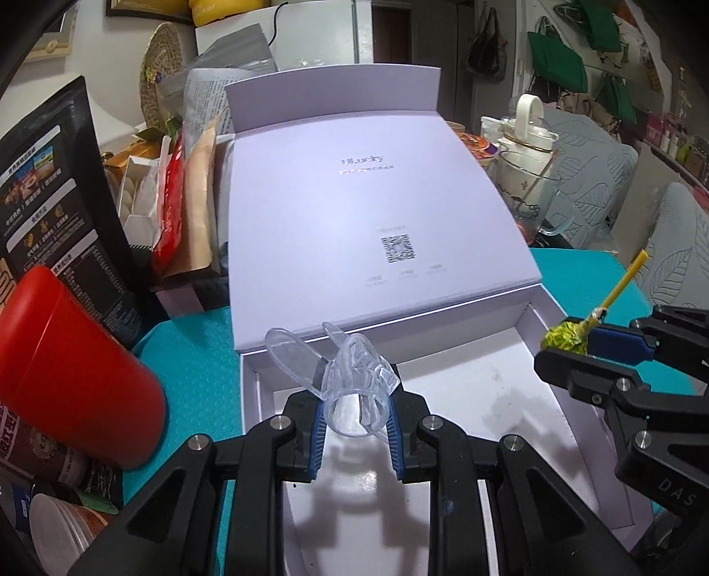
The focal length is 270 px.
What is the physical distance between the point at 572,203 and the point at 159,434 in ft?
2.61

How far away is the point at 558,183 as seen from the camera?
0.24 metres

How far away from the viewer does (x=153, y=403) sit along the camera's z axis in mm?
157

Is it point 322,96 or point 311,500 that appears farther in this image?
point 322,96

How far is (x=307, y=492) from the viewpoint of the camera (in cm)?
13.9

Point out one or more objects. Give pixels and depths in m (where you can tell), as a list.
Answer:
- box lid [355, 222]: 0.180 m
- open lilac box [572, 425]
- black pouch [48, 200]
- red canister [66, 381]

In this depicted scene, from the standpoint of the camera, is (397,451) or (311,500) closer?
(397,451)

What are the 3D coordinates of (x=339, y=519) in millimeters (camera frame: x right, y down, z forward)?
(-8, 135, 127)

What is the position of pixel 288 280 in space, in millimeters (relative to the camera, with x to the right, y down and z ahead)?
(-39, -12, 163)

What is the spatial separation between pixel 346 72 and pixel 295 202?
0.16 metres

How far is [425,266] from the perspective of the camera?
17.0cm

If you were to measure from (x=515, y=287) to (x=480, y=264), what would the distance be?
0.03 metres

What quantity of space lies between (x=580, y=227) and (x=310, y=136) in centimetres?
59.0

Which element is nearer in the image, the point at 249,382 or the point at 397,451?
the point at 397,451

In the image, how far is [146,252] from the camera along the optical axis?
190 mm

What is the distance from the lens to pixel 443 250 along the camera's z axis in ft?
0.57

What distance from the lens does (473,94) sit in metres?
1.63

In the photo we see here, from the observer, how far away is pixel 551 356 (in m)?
0.10
